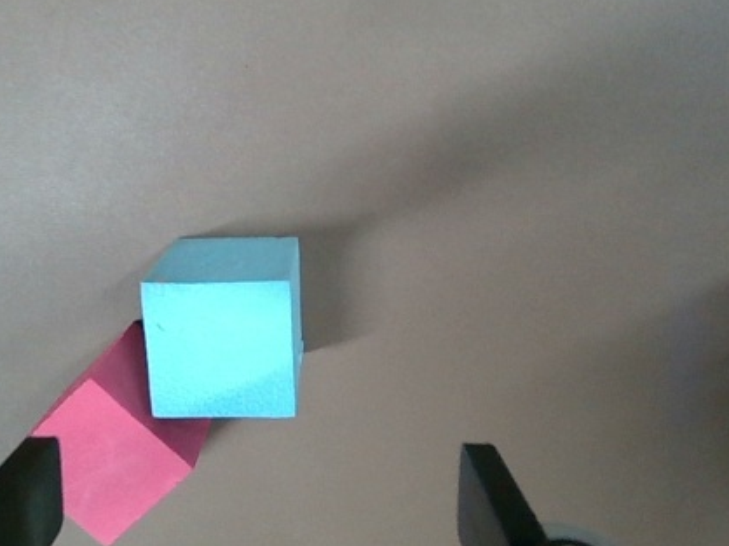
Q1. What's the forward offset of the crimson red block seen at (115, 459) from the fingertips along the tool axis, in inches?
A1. 4.6 in

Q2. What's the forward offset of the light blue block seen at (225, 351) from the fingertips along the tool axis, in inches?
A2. 4.1 in

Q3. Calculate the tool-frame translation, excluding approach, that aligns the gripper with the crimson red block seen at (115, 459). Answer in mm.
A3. left by 70 mm; down by 49 mm

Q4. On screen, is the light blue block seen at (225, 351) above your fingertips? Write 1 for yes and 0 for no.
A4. 1

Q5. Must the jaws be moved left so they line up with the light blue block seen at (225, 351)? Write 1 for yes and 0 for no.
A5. 1

